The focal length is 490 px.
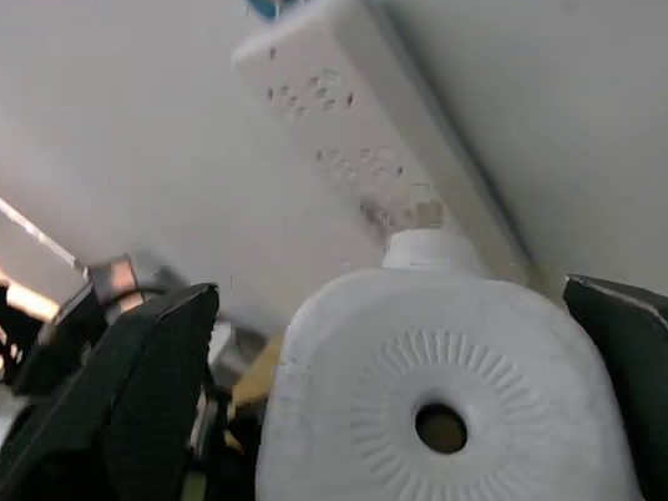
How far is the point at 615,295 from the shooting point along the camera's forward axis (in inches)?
3.30

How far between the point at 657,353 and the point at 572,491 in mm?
24

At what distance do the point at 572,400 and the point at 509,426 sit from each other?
10 millimetres

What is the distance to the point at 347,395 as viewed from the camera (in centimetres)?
7.6

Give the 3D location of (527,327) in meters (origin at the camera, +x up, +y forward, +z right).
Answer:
(-0.013, 0.081, 0.032)

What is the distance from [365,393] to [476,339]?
21mm

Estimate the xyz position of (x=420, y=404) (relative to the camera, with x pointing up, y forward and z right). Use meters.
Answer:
(-0.024, 0.078, 0.014)

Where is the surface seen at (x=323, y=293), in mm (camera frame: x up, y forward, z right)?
(-8, 87, -2)

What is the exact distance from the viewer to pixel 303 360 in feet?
0.261

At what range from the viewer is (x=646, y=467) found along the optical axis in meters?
0.073

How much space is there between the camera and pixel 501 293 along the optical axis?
84 mm

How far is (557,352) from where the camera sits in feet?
0.253

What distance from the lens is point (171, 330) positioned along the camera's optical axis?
8.0cm

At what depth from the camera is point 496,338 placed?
81 millimetres

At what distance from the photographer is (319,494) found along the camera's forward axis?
71mm
